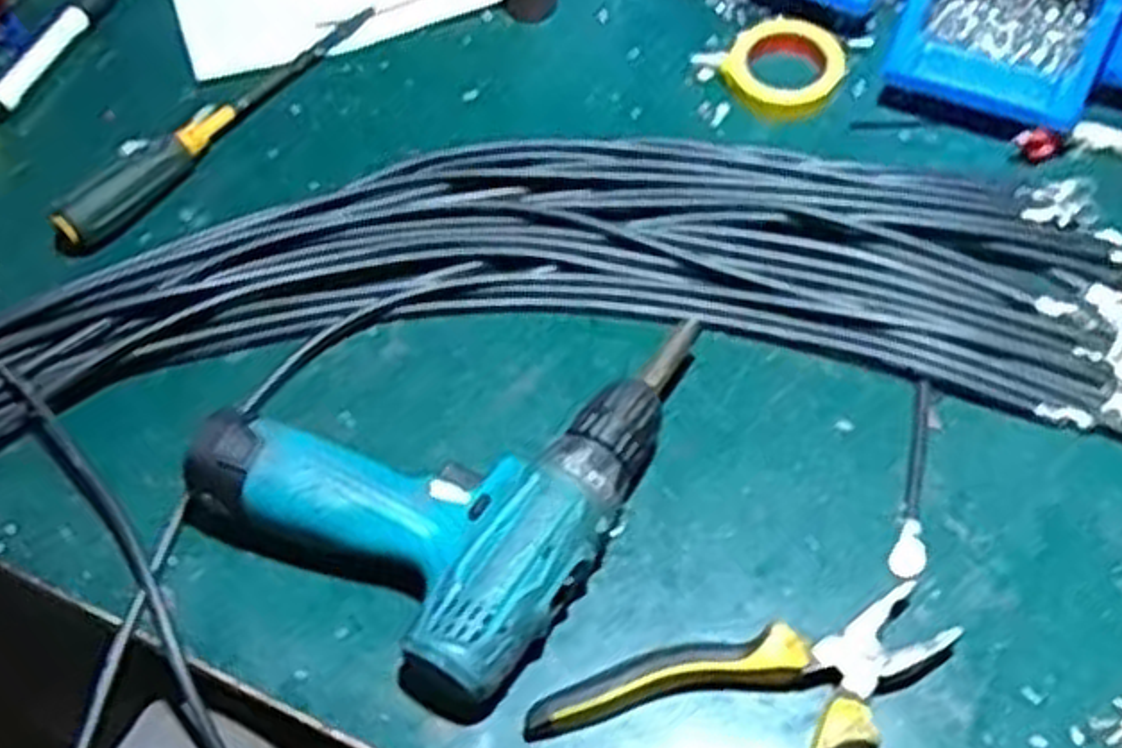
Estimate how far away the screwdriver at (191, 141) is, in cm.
74.6
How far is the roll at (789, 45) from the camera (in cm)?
74.7
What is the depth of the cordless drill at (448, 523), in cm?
61.4
